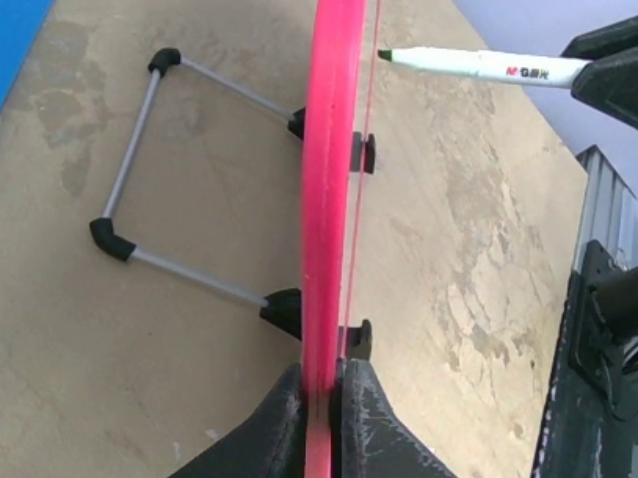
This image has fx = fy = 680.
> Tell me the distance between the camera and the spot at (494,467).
471mm
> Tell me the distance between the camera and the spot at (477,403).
491mm
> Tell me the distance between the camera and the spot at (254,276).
407mm
